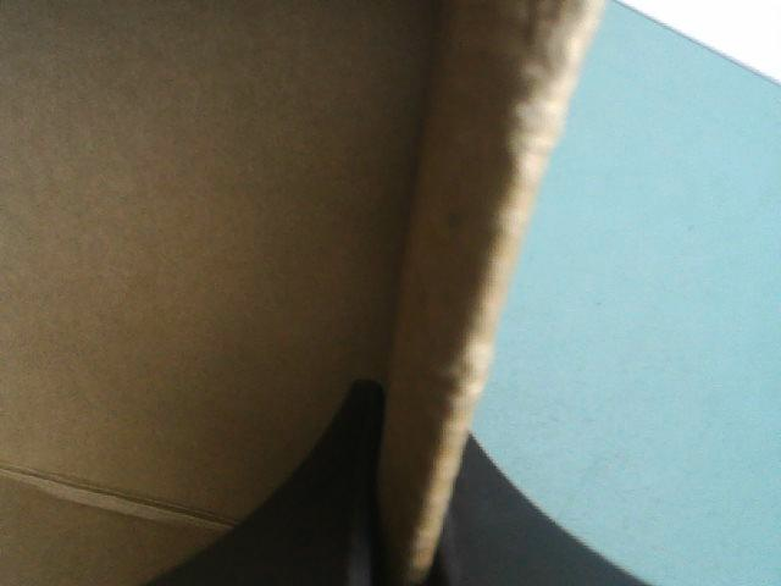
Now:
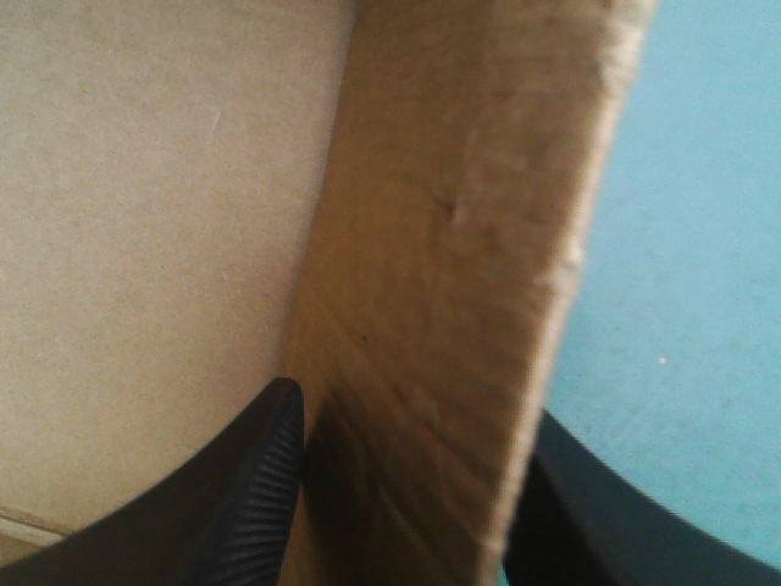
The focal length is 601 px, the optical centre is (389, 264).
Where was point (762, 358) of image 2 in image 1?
[556, 354]
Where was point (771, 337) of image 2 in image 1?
[559, 343]
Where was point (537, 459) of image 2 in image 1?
on the gripper
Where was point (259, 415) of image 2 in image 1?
on the gripper
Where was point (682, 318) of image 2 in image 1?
[518, 335]
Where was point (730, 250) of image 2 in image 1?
[535, 303]
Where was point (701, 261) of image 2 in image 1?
[523, 308]
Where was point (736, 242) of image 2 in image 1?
[537, 299]
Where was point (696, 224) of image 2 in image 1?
[519, 290]
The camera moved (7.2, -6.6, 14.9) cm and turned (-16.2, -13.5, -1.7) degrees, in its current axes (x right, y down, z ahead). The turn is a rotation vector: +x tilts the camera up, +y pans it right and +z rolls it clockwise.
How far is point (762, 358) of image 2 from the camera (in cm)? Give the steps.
Match in image 1: (556, 354)
Lens distortion: small
With the camera's turn undone = (556, 354) rotated by (16.2, 13.5, 1.7) degrees = (722, 190)
Disparity in y = 190 - 358 = -168 px
Pixels from centre = 190 - 264 = -74 px
Depth = (focal length * move down - pixels from centre * move ahead) / disparity = (601 * (-6.6) - (-74) * 14.9) / (-168) = (-3966.6 - (-1102.6)) / (-168) = -2864 / (-168) = 17.0 cm
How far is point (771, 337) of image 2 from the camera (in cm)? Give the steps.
Match in image 1: (559, 343)
Lens distortion: small
With the camera's turn undone = (559, 343) rotated by (16.2, 13.5, 1.7) degrees = (727, 178)
Disparity in y = 178 - 337 = -159 px
Pixels from centre = 178 - 264 = -86 px
Depth = (focal length * move down - pixels from centre * move ahead) / disparity = (601 * (-6.6) - (-86) * 14.9) / (-159) = (-3966.6 - (-1281.4)) / (-159) = -2685.2 / (-159) = 16.9 cm
